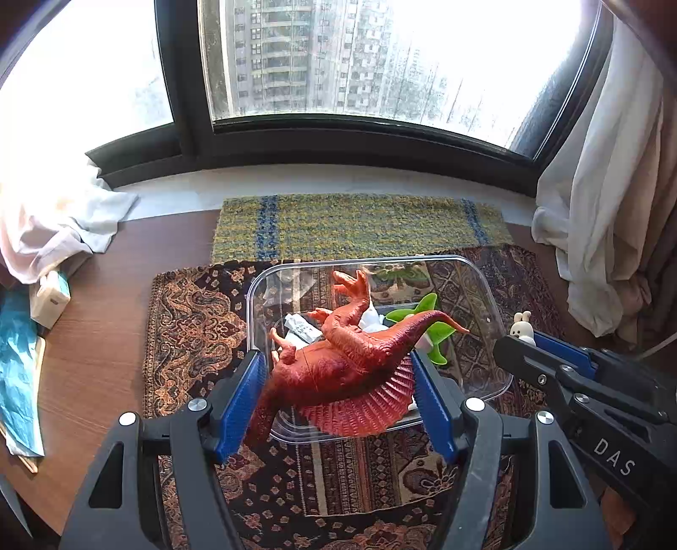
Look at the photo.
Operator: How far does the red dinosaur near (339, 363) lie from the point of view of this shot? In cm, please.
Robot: That's 10.9 cm.
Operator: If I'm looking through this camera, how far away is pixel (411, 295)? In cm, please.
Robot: About 32.5 cm from the camera.
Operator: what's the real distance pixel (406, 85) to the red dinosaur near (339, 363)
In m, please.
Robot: About 0.482 m.
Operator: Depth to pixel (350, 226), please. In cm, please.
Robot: Roughly 37.5 cm from the viewpoint.
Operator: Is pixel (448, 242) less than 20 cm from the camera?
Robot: nope
